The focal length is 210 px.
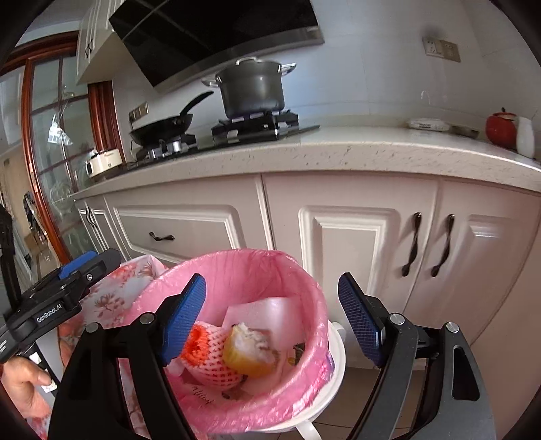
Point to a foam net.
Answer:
(209, 362)

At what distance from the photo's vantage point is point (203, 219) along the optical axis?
0.46m

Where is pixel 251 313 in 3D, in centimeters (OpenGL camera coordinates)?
(-2.6, -11.4, -24.6)

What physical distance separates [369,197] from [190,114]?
30.80 inches

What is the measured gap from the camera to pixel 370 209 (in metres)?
0.30

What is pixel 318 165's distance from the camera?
0.27 metres

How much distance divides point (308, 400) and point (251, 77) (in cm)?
66.0

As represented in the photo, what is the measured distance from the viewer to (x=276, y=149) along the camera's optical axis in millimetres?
287

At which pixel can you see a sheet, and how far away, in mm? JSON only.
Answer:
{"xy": [266, 314], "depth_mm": 242}

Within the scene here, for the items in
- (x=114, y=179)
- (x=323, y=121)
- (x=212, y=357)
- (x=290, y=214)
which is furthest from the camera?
(x=323, y=121)

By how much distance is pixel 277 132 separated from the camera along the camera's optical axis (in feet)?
1.60

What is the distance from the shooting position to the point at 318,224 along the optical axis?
1.171 feet

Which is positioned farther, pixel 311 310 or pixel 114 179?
pixel 114 179

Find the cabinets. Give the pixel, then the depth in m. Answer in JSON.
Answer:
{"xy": [354, 243], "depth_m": 0.342}

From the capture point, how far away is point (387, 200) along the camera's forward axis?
11.17 inches

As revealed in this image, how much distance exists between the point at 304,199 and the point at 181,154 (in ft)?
1.06

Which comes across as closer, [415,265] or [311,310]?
[311,310]

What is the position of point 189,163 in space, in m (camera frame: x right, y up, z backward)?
(-0.155, 0.113, -0.361)

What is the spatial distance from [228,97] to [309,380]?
0.65m

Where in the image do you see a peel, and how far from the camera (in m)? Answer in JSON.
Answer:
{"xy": [250, 352], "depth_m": 0.193}

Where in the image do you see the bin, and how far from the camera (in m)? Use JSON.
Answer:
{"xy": [297, 281], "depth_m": 0.243}

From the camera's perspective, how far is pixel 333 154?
25.9cm
